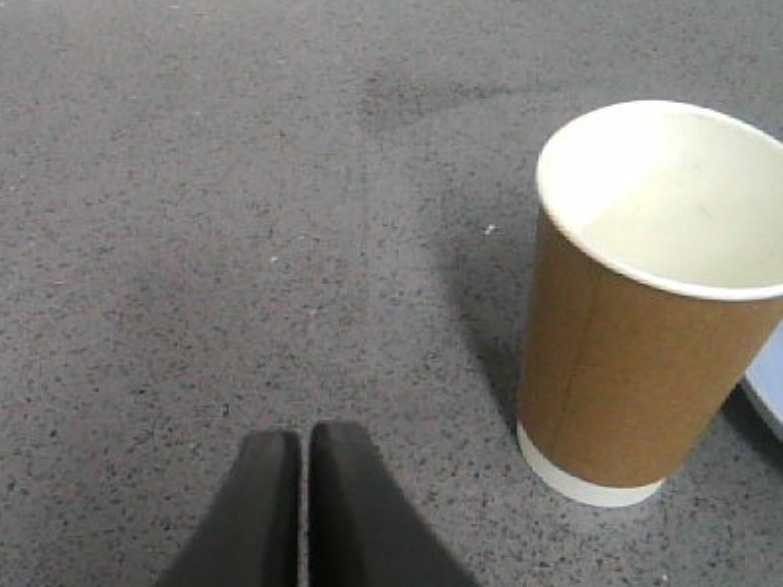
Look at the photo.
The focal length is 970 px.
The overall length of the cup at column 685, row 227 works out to 136 mm.
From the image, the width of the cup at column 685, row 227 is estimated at 78 mm.
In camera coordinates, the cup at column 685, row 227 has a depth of 337 mm.
